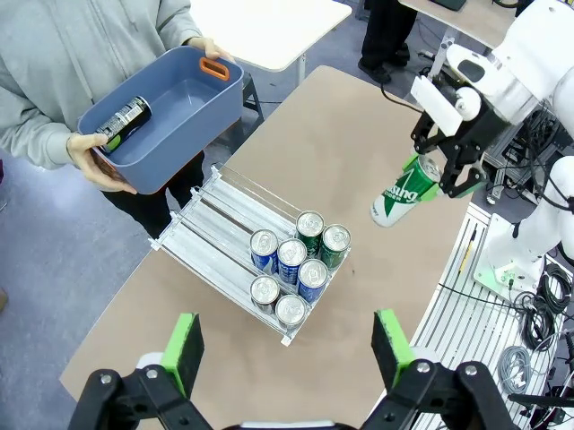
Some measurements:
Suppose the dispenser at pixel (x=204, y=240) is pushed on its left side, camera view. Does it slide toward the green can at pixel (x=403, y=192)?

yes

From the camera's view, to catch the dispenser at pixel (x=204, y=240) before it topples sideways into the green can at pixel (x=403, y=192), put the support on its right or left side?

right

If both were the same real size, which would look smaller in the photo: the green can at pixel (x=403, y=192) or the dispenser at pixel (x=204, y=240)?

the dispenser

